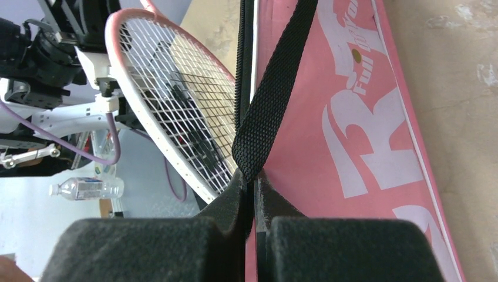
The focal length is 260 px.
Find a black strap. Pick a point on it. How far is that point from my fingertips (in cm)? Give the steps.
Where the fingertips would meet: at (251, 171), depth ≈ 15.0 cm
Black strap: at (256, 132), depth ≈ 12.4 cm
Ahead = object depth - fingertip depth = 12.4 - 15.0 = -2.6 cm
Right of the fingertips ≈ 0.3 cm
Down from the fingertips ≈ -2.1 cm
Distance = √(ahead² + right² + down²) = √((-2.6)² + 0.3² + (-2.1)²) = 3.4 cm
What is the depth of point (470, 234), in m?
0.245
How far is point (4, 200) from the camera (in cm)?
218.3
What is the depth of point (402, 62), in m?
0.299
